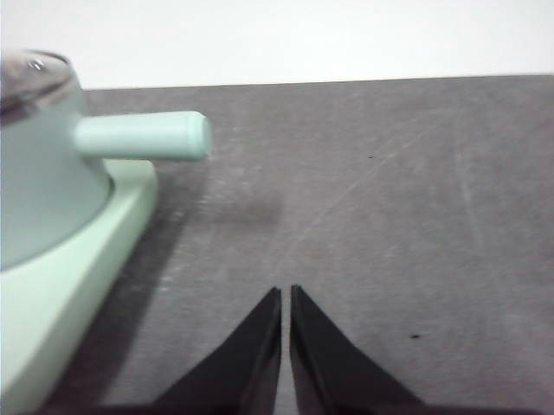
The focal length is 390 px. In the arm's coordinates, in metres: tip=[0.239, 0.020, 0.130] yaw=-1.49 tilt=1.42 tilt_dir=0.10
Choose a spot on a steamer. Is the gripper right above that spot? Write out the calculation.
Steamer: pixel (39, 165)
Spot straight below the gripper: below the image
Error right in the image ≈ -0.141 m
Error up in the image ≈ 0.116 m
Image right, in the arm's axes = (cos(yaw), sin(yaw)) = (cos(-1.49), sin(-1.49)) = (0.081, -0.997)
Image up, in the arm's axes = (-sin(yaw), cos(yaw)) = (0.997, 0.081)
Move = error right · image right + error up · image up = -0.141 · (0.081, -0.997) + 0.116 · (0.997, 0.081) = (0.104, 0.150) m
New position = tip + move = (0.239, 0.020) + (0.104, 0.150) = (0.343, 0.170) m
Length of the move = √(0.104² + 0.150²) = 0.183 m
Lined up (within 0.02 m)? 0.183 ≥ 0.02, so no
